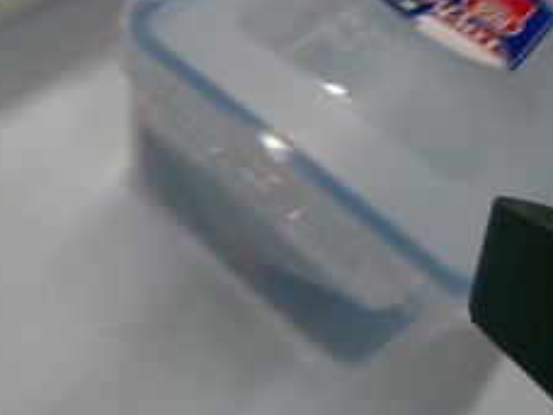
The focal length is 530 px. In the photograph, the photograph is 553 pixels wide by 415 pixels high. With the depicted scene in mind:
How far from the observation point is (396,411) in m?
0.168

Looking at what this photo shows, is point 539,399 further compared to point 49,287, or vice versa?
point 539,399

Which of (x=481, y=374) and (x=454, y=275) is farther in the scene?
(x=481, y=374)

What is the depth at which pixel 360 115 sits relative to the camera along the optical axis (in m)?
0.135

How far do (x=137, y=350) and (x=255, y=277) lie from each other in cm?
4.8

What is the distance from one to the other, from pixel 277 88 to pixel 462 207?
5.1 centimetres

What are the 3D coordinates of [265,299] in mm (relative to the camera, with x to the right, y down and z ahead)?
(-4, 31, 177)

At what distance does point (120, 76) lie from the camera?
0.218m

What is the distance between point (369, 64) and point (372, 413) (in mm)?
103

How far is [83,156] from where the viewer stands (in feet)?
0.622

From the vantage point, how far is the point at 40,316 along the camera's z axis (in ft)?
0.499

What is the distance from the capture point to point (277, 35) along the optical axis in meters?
0.145

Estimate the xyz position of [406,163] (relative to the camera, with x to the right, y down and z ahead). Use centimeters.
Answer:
(2.9, -1.0, 12.9)

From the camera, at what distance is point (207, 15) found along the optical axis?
14.3 centimetres

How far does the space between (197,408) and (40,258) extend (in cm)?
7.0

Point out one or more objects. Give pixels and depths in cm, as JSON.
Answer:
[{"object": "box", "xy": [401, 117], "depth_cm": 13.7}]

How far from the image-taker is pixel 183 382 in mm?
154

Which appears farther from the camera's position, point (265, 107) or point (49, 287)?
point (49, 287)
